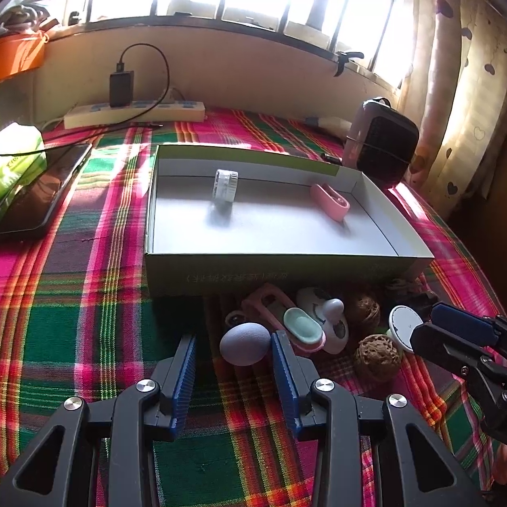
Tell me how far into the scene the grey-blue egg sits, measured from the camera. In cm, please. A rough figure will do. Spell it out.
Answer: eleven centimetres
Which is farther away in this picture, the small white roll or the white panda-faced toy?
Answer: the small white roll
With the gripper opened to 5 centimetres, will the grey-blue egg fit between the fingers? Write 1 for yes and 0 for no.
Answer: 1
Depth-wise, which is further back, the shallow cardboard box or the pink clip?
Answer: the pink clip
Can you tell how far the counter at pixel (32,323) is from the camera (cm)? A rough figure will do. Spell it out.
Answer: eleven centimetres
